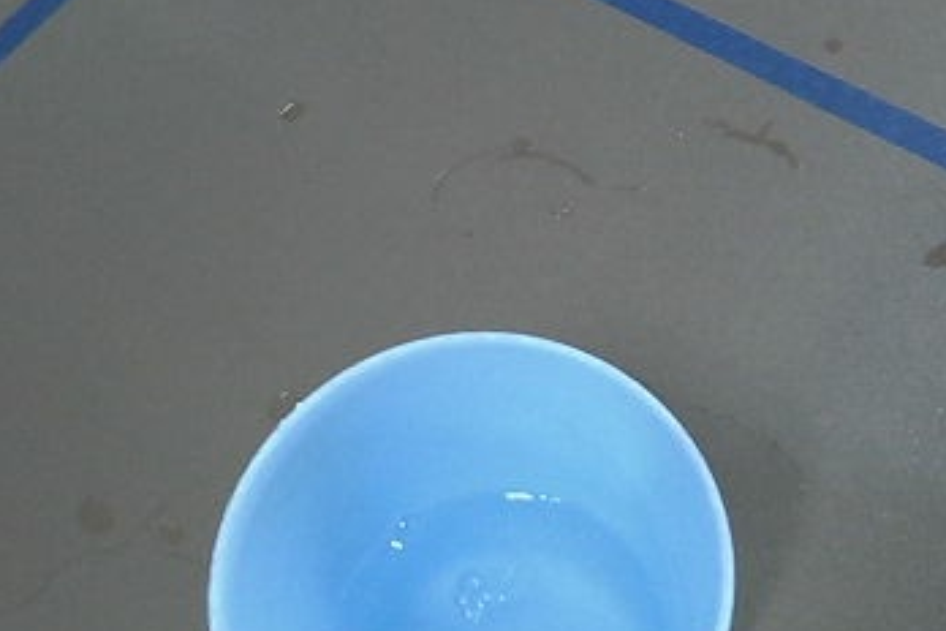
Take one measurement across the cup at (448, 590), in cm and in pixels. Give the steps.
Real size ≈ 7.8 cm
Endpoints: (210, 590), (732, 590)
Size in the image = 732 − 210 = 522 px
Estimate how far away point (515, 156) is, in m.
0.316
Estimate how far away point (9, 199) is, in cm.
32.8
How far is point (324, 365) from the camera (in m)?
0.297
